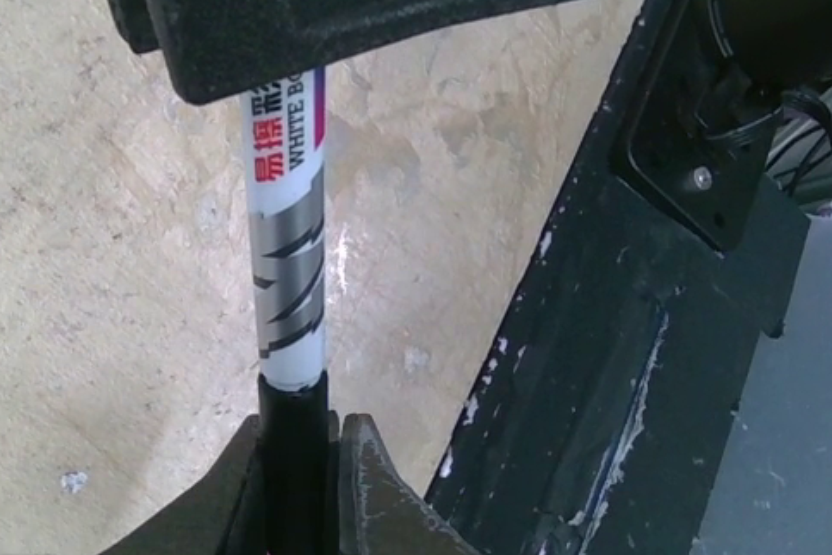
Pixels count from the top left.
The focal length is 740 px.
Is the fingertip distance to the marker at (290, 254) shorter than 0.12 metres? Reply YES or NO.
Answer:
YES
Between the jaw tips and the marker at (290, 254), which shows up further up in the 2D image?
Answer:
the marker at (290, 254)
